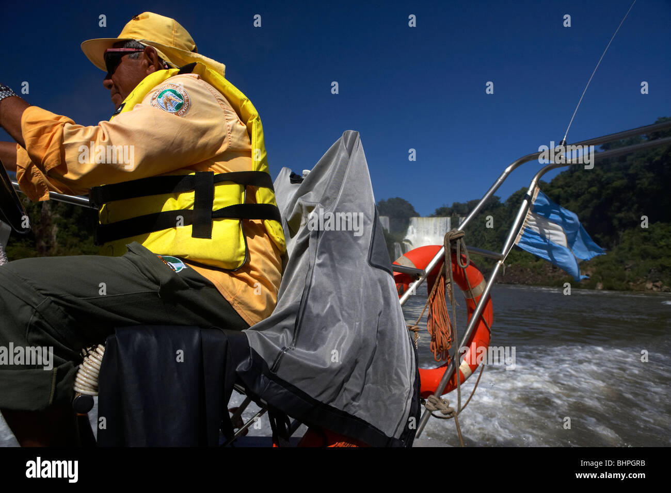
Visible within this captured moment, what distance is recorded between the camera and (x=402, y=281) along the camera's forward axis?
226 cm

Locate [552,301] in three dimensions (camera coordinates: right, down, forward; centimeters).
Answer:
(1057, 270, 2014)

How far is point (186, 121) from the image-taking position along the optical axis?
1298mm

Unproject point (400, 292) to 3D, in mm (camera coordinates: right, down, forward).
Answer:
(351, 250, 2238)

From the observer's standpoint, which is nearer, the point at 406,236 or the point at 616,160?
the point at 406,236

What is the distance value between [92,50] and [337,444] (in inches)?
70.6

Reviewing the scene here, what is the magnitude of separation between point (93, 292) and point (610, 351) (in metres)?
8.50

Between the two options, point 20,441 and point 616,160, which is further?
point 616,160

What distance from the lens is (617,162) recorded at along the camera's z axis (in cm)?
5131

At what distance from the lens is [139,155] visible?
1.20 meters

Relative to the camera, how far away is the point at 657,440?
371 centimetres

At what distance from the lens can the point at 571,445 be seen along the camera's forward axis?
11.6 ft

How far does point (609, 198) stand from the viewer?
157ft

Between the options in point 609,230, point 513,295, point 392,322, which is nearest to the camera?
point 392,322

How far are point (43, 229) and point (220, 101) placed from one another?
2324 centimetres

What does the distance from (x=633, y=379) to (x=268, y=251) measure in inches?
239

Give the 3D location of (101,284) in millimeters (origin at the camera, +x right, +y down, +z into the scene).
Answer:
(-641, 104, 1132)

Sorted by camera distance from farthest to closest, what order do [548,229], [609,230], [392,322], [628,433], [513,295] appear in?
[609,230] > [513,295] > [628,433] > [548,229] > [392,322]

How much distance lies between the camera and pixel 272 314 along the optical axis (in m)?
1.34

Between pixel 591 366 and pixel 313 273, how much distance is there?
252 inches

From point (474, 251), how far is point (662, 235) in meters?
47.7

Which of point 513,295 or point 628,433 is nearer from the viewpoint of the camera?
point 628,433
